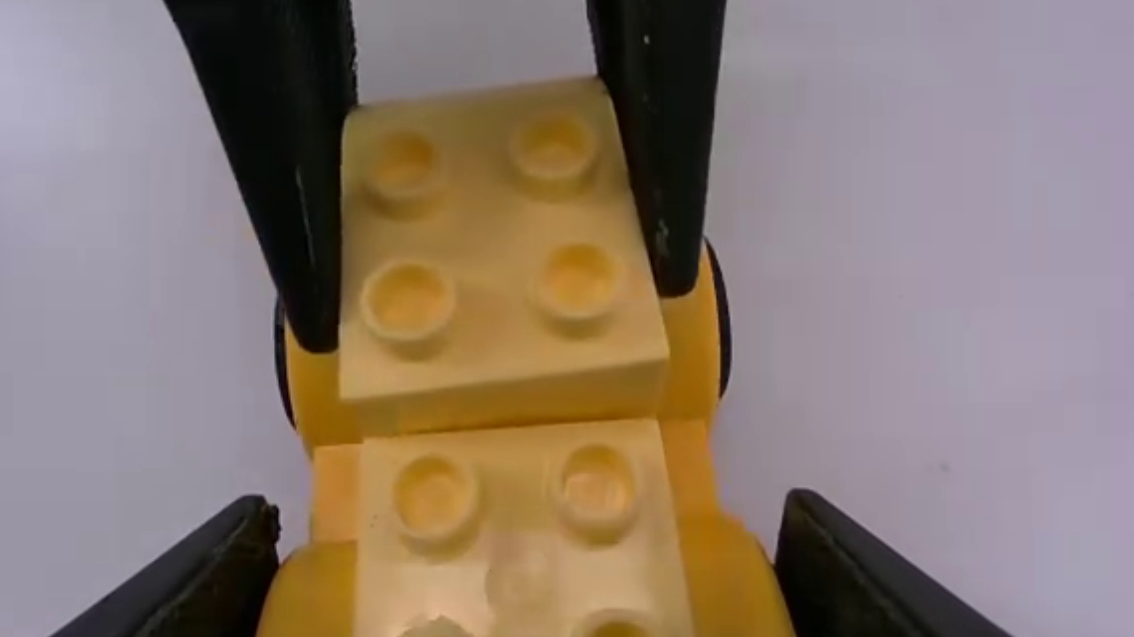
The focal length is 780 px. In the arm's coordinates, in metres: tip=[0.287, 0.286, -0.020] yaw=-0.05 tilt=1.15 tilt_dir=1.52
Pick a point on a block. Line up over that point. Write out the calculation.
Block: at (520, 584)
Where the gripper would land: (531, 539)
Gap right in the picture ≈ -0.001 m
Gap up in the picture ≈ -0.012 m
Picture right, in the arm's axes = (cos(yaw), sin(yaw)) = (cos(-0.05), sin(-0.05)) = (0.999, -0.050)
Picture up, in the arm's axes = (-sin(yaw), cos(yaw)) = (0.050, 0.999)
Move = gap right × picture right + gap up × picture up = -0.001 × (0.999, -0.050) + (-0.012) × (0.050, 0.999) = (-0.002, -0.012) m
Target = tip + move = (0.287, 0.286) + (-0.002, -0.012) = (0.285, 0.274) m
Distance to move = √((-0.002)² + (-0.012)²) = 0.012 m
Lined up already (within 0.02 m)? 0.012 < 0.02, so yes
